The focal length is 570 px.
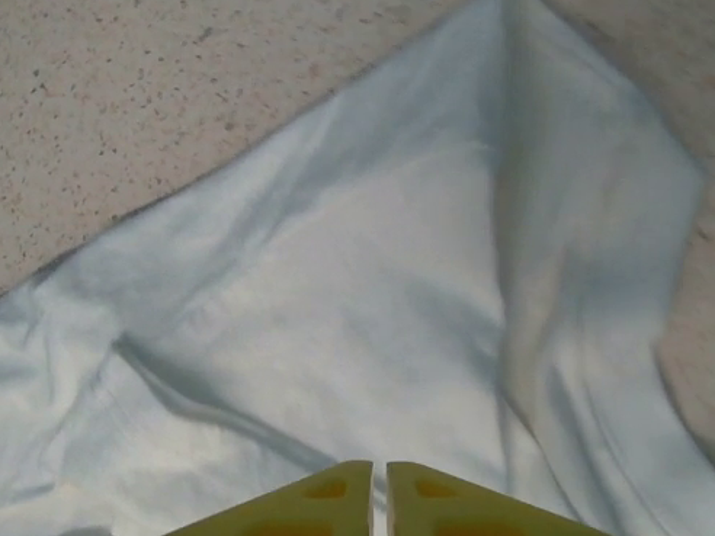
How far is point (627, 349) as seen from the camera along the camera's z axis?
169 mm

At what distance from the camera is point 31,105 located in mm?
293

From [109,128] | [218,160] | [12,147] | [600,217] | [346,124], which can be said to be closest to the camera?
[600,217]

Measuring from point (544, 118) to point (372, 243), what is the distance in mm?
72

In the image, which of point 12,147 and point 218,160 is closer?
point 218,160

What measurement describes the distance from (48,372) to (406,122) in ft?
0.687

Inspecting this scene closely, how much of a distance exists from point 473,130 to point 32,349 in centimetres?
23.6

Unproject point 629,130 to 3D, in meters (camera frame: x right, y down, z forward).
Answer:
(0.084, -0.042, 0.172)

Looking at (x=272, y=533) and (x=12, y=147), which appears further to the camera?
(x=12, y=147)

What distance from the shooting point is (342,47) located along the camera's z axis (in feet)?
0.712

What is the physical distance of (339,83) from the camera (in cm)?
21.7

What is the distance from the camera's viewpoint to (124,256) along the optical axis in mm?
260

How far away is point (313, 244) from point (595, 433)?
0.117 m

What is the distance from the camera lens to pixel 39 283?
28.3 cm

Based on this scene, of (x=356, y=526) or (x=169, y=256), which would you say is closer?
(x=356, y=526)

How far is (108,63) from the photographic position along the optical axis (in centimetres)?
27.0

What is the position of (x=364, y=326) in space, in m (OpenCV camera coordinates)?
(0.002, 0.021, 0.207)

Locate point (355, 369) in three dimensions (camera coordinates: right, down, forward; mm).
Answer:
(-1, 37, 207)

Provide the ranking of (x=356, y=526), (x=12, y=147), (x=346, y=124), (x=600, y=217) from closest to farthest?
1. (x=356, y=526)
2. (x=600, y=217)
3. (x=346, y=124)
4. (x=12, y=147)

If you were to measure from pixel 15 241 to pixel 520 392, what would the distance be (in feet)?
0.851

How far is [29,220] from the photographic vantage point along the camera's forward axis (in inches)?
11.38

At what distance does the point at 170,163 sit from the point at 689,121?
19.9 cm

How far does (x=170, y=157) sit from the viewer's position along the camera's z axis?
251 millimetres
